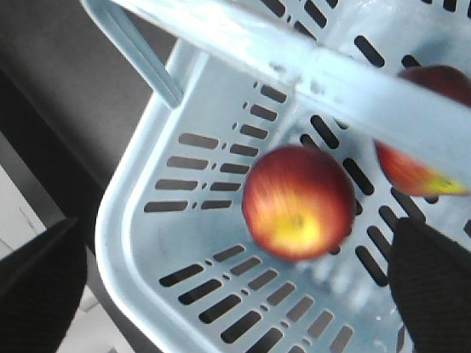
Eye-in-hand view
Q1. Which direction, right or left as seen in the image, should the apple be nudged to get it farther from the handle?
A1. Left.

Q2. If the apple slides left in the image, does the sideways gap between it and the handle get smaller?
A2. No.

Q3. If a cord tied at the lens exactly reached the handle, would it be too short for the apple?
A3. Yes.

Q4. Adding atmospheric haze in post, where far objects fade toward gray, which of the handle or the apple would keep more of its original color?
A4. The handle.

